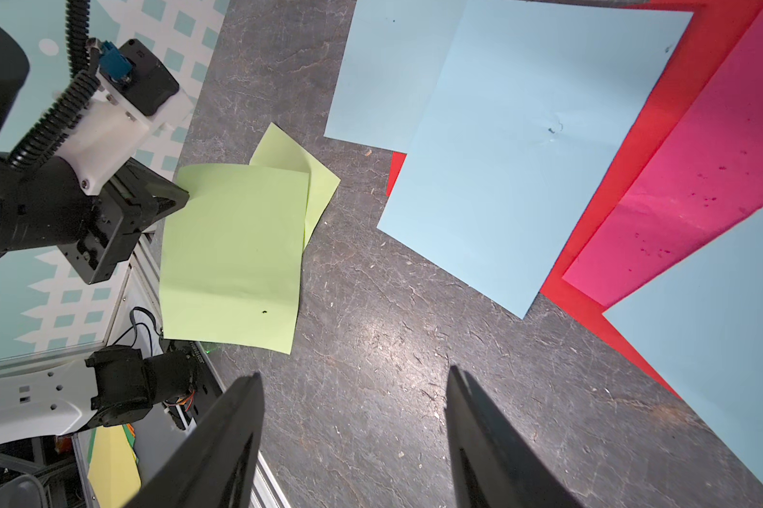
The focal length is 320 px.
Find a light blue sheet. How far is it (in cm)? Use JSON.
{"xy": [549, 77], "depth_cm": 25.1}
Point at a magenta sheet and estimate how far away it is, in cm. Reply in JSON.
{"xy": [696, 183], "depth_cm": 19.9}
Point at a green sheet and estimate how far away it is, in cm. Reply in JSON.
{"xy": [280, 153], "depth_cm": 43.4}
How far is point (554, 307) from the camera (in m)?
0.24
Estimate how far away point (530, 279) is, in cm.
24.9
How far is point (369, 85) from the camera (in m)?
0.35
